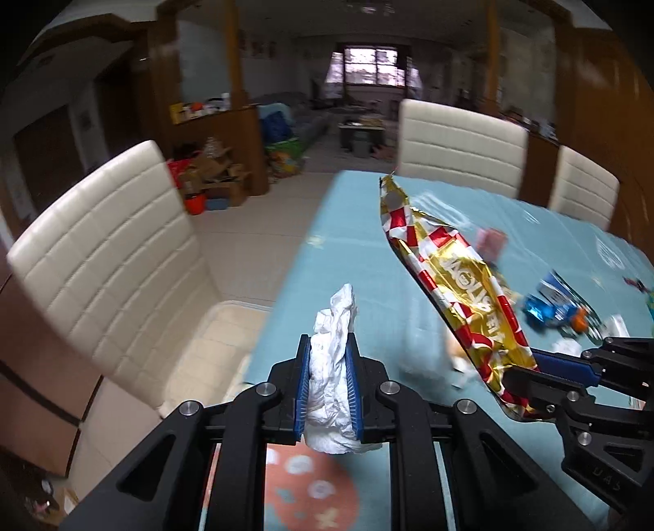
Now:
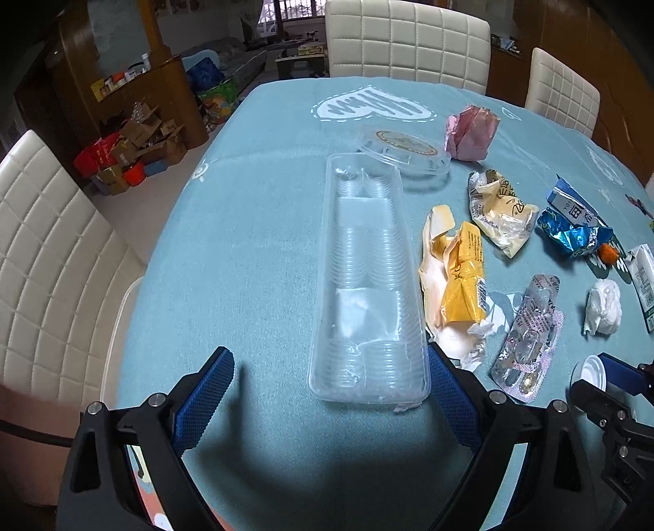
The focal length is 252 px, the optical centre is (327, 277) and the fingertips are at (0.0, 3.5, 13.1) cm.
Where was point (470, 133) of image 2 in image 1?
[488, 246]
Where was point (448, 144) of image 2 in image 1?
[475, 249]
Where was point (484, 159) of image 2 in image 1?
[497, 261]
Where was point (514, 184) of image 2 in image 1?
[514, 279]
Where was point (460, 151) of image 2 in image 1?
[481, 256]
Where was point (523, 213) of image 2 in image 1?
[511, 299]
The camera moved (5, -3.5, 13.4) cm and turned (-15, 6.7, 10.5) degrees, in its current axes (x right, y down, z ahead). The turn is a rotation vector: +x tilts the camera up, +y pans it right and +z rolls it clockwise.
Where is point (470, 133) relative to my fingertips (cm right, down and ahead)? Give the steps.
Match in image 1: (488, 246)
Lens distortion: too large to triangulate
Depth by eye ≈ 17.1 cm
Right of the camera ≈ 12.8 cm
Down from the camera ≈ -12.9 cm
Offset = (right, down, depth) - fingertips = (12.8, -12.9, 17.1) - (0.0, 3.5, 13.1) = (12.8, -16.4, 4.0) cm
Between the fingers? no
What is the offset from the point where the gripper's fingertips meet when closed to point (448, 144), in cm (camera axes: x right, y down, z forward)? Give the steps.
Match in image 1: (475, 249)
Lens distortion: too large to triangulate
Depth by eye ≈ 19.6 cm
Right of the camera ≈ 11.6 cm
Down from the camera ≈ -12.7 cm
Offset = (right, down, depth) - fingertips = (11.6, -12.7, 19.6) - (0.0, 3.5, 13.1) = (11.6, -16.2, 6.5) cm
Between the fingers? no
